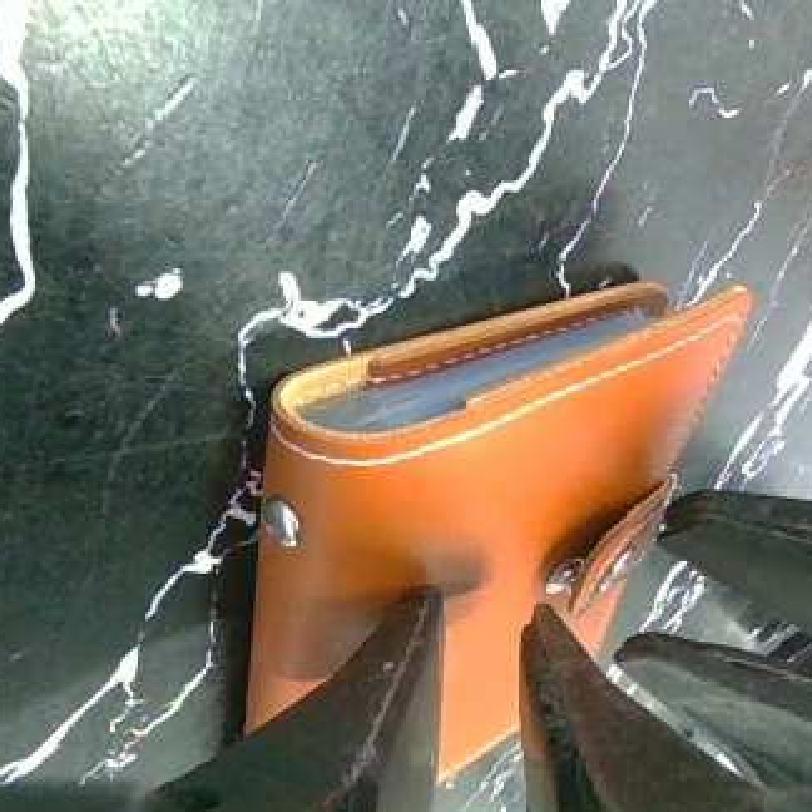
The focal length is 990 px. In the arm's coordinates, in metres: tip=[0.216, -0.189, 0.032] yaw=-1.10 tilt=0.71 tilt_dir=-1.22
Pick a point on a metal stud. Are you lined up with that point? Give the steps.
Metal stud: at (281, 520)
Spot straight below the gripper: (465, 601)
Error right in the image ≈ -0.020 m
Error up in the image ≈ 0.033 m
Image right, in the arm's axes = (cos(yaw), sin(yaw)) = (cos(-1.10), sin(-1.10)) = (0.454, -0.891)
Image up, in the arm's axes = (-sin(yaw), cos(yaw)) = (0.891, 0.454)
Move = error right * image right + error up * image up = -0.020 * (0.454, -0.891) + 0.033 * (0.891, 0.454) = (0.020, 0.033) m
Goal = tip + move = (0.216, -0.189) + (0.020, 0.033) = (0.236, -0.156) m
Distance to move = sqrt(0.020^2 + 0.033^2) = 0.039 m
Lined up (within 0.02 m)? 0.039 >= 0.02, so no
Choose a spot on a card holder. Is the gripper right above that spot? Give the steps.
Card holder: at (487, 462)
Spot straight below the gripper: (465, 601)
Error right in the image ≈ 0.004 m
Error up in the image ≈ 0.033 m
Image right, in the arm's axes = (cos(yaw), sin(yaw)) = (cos(-1.10), sin(-1.10)) = (0.454, -0.891)
Image up, in the arm's axes = (-sin(yaw), cos(yaw)) = (0.891, 0.454)
Move = error right * image right + error up * image up = 0.004 * (0.454, -0.891) + 0.033 * (0.891, 0.454) = (0.031, 0.011) m
Goal = tip + move = (0.216, -0.189) + (0.031, 0.011) = (0.247, -0.178) m
Distance to move = sqrt(0.031^2 + 0.011^2) = 0.033 m
Lined up (within 0.02 m)? 0.033 >= 0.02, so no
